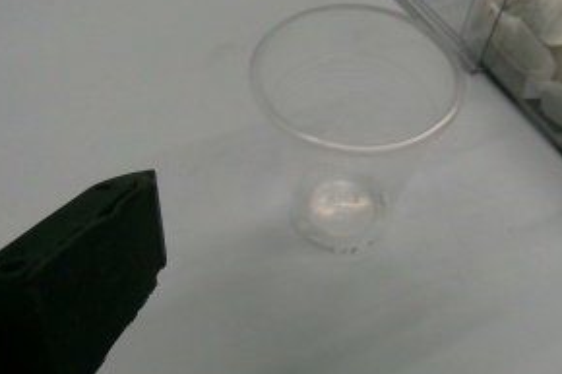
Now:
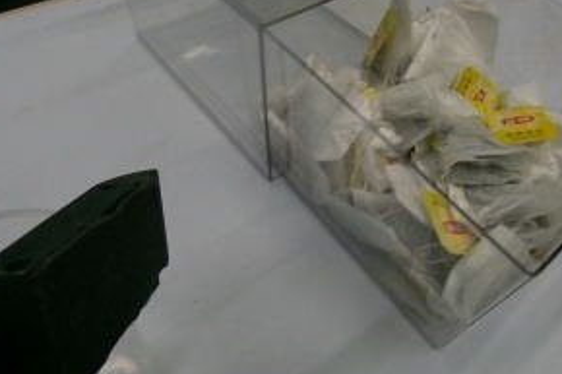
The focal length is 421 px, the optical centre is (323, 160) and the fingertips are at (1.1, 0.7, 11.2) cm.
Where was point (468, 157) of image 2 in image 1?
out of view
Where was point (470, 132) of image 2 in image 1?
out of view
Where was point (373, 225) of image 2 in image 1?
out of view
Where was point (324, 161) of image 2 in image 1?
[559, 46]
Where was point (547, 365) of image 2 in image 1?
out of view
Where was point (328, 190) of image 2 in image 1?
[550, 78]
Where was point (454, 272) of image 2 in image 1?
out of view
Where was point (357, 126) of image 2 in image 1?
out of view
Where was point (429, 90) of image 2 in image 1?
out of view
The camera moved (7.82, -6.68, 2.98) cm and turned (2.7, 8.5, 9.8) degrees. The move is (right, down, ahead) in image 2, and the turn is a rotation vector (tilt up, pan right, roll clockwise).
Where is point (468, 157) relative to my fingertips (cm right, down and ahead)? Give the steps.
In image 1: out of view, so can't triangulate
Estimated depth ≈ 19.0 cm
Right of the camera = (x - centre x) * depth / focal length = (468 - 323) * 19.0 / 421 = 6.5 cm
Down from the camera = (y - centre y) * depth / focal length = (157 - 160) * 19.0 / 421 = -0.1 cm
From the fingertips = (right, down, depth) - fingertips = (6.5, -0.1, 19.0) - (1.1, 0.7, 11.2) = (5.4, -0.8, 7.8) cm
Between the fingers? no
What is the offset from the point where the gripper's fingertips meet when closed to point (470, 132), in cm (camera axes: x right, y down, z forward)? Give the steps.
In image 1: out of view, so can't triangulate
Estimated depth ≈ 19.6 cm
Right of the camera = (x - centre x) * depth / focal length = (470 - 323) * 19.6 / 421 = 6.8 cm
Down from the camera = (y - centre y) * depth / focal length = (132 - 160) * 19.6 / 421 = -1.3 cm
From the fingertips = (right, down, depth) - fingertips = (6.8, -1.3, 19.6) - (1.1, 0.7, 11.2) = (5.7, -2.0, 8.4) cm
Between the fingers? no
